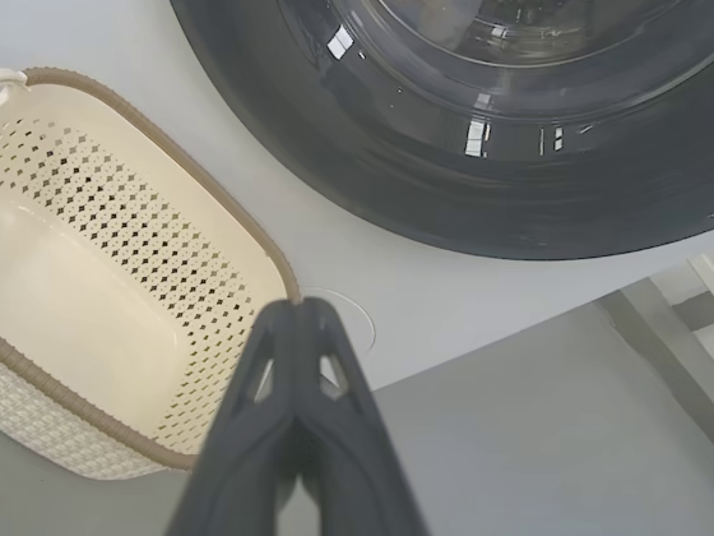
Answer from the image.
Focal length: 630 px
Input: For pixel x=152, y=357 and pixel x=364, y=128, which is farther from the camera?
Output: pixel x=152, y=357
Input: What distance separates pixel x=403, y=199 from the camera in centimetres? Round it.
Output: 43 cm
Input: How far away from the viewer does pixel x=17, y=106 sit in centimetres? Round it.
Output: 42 cm
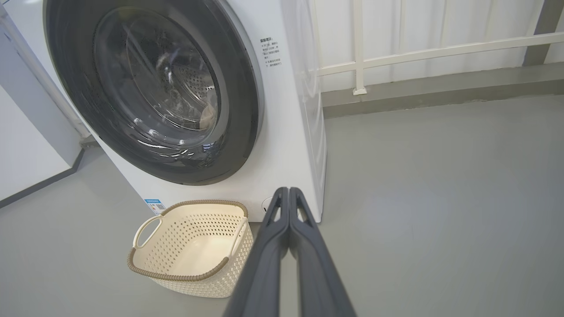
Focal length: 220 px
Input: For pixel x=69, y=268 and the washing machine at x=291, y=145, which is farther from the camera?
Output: pixel x=69, y=268
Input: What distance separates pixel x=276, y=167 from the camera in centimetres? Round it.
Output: 49 cm
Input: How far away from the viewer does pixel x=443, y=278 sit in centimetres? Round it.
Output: 41 cm
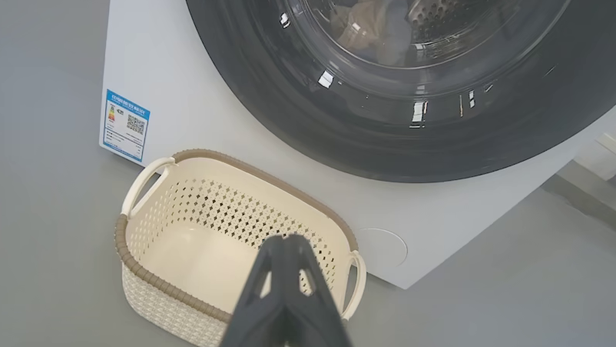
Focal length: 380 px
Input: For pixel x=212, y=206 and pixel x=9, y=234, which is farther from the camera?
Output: pixel x=212, y=206
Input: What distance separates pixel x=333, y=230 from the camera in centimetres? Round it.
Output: 53 cm
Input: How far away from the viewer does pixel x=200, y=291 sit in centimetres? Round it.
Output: 51 cm
